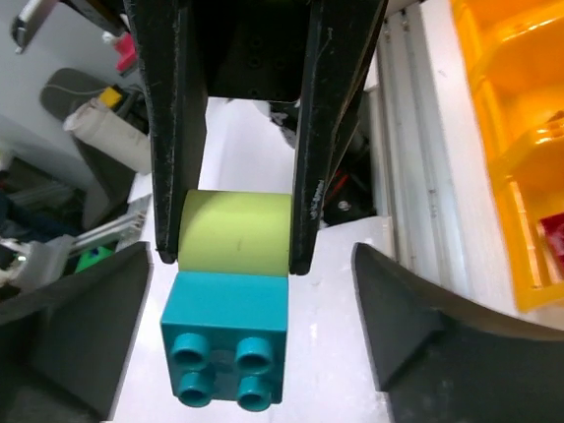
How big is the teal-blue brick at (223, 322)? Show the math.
True size ≈ 3.3 cm
Endpoints: (219, 398), (227, 274)
Size in pixels = √((227 − 219)² + (398 − 274)²) = 124 px
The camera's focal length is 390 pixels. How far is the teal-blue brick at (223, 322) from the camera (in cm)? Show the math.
Depth = focal length × true size ÷ size in pixels = 390 × 3.3 ÷ 124 = 10.4 cm
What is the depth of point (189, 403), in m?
0.100
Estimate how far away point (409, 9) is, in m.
0.599
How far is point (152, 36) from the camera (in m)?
0.099
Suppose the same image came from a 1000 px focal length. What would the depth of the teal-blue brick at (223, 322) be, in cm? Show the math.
Depth = focal length × true size ÷ size in pixels = 1000 × 3.3 ÷ 124 = 26.6 cm
